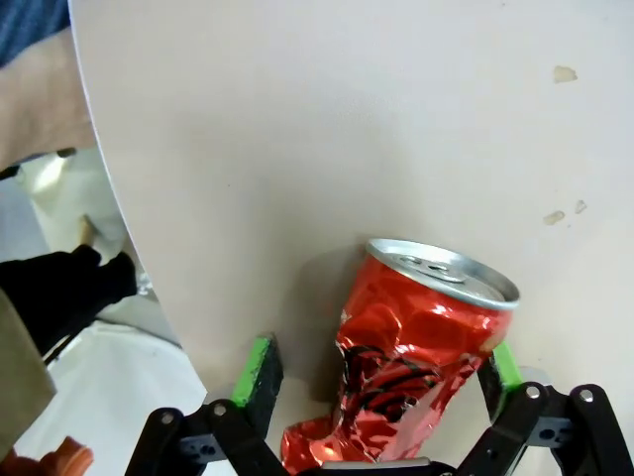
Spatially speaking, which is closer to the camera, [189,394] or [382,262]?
[382,262]

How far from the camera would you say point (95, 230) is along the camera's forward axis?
40.21 inches

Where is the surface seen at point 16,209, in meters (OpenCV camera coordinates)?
(-1.144, -0.128, 1.019)

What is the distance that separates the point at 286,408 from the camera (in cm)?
16.0

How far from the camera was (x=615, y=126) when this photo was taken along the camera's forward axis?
0.362 ft

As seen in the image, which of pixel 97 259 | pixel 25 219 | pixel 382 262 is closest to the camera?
pixel 382 262

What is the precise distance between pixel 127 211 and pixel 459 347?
134 mm

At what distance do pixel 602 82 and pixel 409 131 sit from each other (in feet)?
0.31

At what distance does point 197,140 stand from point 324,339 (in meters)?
0.09

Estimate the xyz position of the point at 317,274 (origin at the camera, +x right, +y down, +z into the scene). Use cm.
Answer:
(0.0, 1.2, 13.8)

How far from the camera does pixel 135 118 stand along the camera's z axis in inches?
4.79

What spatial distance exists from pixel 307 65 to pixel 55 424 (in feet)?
4.81

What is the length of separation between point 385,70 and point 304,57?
29 mm

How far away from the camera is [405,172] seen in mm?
124

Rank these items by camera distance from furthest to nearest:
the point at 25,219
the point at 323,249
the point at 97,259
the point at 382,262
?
the point at 25,219
the point at 97,259
the point at 323,249
the point at 382,262

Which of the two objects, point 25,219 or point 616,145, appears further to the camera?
point 25,219

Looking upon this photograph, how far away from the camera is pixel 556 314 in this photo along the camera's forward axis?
138 mm

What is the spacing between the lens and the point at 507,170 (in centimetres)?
12.1

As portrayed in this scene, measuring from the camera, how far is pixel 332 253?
0.13 m

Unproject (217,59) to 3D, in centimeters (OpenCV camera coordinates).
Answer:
(-3.6, -6.6, 11.4)

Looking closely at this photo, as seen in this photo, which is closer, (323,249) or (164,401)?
(323,249)

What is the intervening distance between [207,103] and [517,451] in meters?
0.14

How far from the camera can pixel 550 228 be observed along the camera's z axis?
12.6 cm
